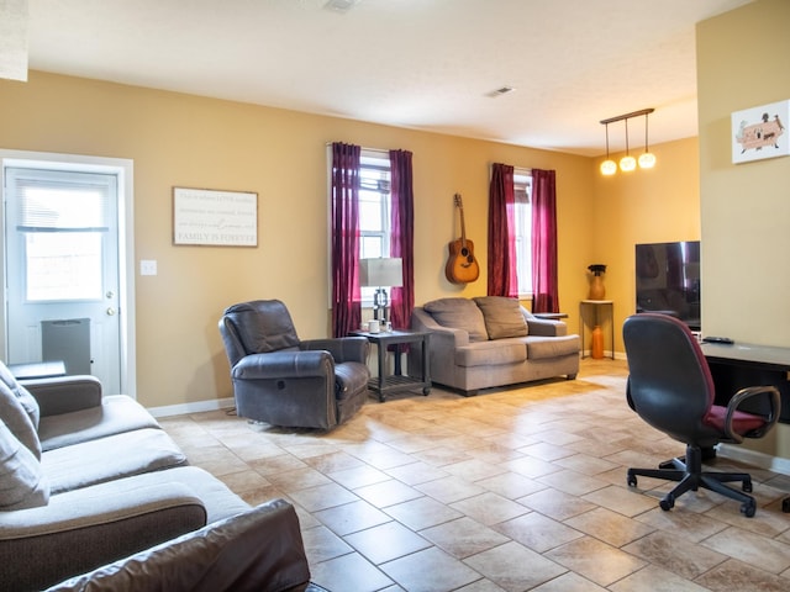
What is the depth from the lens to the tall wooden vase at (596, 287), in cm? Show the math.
Edges: (597, 275), (597, 300)
Real size parallel to the image plane ≈ 34.3 cm
Size in the image = 300 - 275 = 25 px
Focal length ≈ 540 px
Depth = focal length × real size / size in the image = 540 × 34.3 / 25 = 740.9 cm
